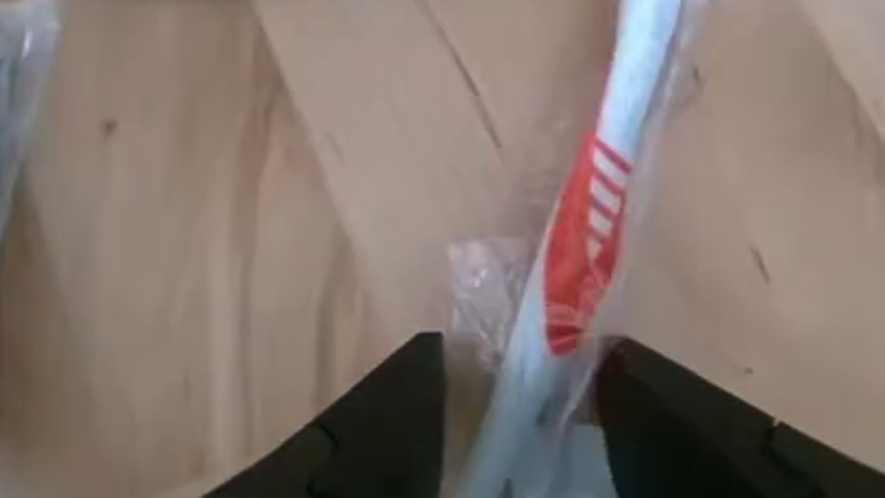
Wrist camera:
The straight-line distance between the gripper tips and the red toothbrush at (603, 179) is 0.033 m.
